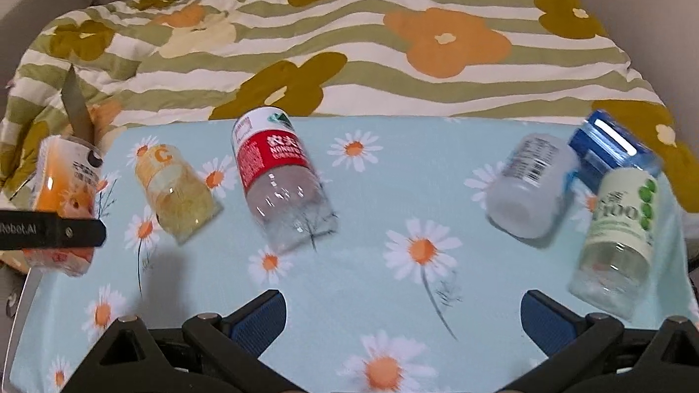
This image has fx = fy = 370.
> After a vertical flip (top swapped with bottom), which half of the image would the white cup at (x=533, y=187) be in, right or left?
right
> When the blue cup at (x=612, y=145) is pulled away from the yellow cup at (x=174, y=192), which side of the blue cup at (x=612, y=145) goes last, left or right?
left
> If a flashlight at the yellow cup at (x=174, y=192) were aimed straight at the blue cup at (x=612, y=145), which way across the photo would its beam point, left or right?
right
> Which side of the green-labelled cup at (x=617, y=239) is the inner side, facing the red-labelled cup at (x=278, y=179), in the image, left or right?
left
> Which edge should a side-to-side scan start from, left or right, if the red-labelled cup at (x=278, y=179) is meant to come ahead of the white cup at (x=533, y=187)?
left
